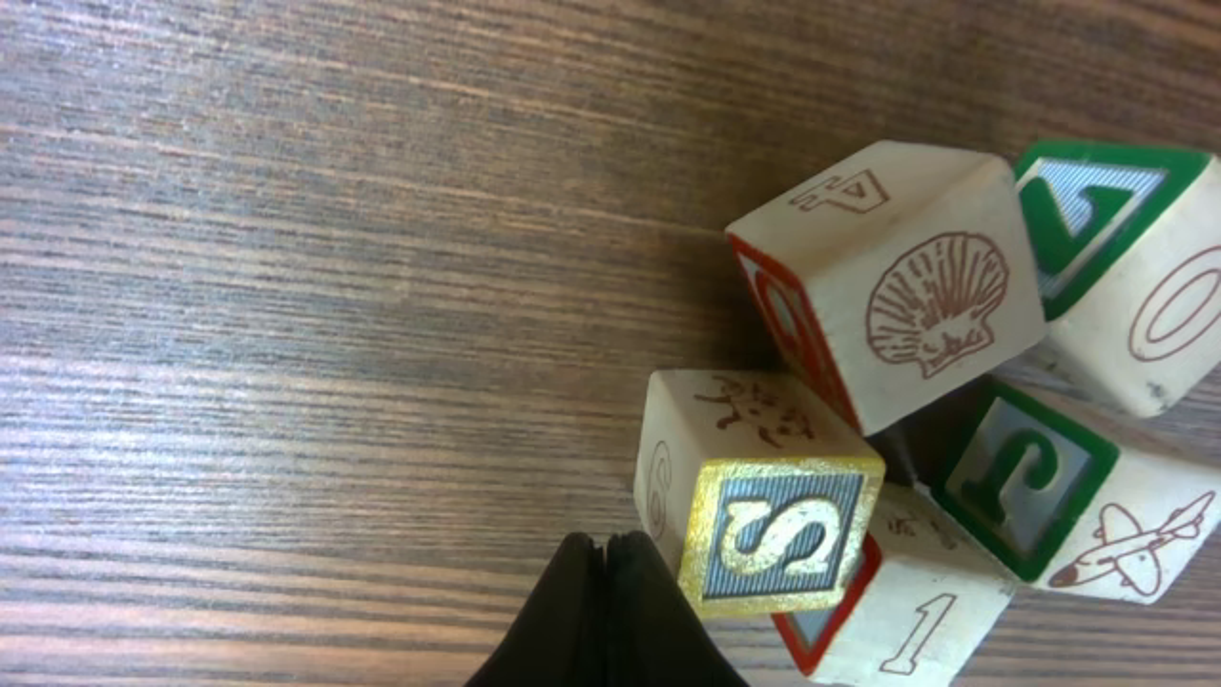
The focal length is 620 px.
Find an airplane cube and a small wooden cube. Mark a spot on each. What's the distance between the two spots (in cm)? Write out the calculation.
Airplane cube: pixel (1075, 493), depth ≈ 10.5 cm
Small wooden cube: pixel (756, 468), depth ≈ 8.8 cm
Offset across the image ≈ 5.9 cm
Depth offset = 10.5 - 8.8 = 1.7 cm
Total distance = √(offset across the image² + depth offset²) = √(5.9² + 1.7²) = 6.1 cm
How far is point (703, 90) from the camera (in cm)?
9.7
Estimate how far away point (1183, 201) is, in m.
0.083
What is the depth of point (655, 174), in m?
0.100
